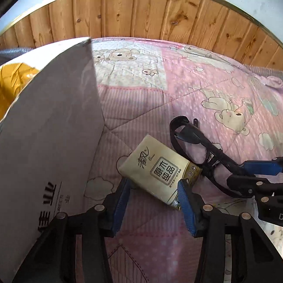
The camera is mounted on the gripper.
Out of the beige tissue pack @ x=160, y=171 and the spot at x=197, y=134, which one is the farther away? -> I think the spot at x=197, y=134.
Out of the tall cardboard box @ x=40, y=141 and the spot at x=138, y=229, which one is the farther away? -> I think the spot at x=138, y=229.
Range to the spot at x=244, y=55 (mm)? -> It's roughly 307 mm from the lens.
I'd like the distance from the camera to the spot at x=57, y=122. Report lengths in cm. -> It's roughly 7.3 cm from the lens.
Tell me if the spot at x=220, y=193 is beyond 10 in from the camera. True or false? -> false
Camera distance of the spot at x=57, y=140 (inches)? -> It's about 2.9 in away.
